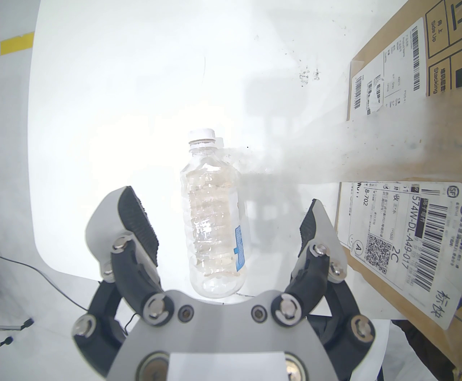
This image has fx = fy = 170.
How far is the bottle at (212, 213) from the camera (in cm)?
18.0
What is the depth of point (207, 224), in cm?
17.5
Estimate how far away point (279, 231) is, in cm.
22.9
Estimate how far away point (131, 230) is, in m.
0.092
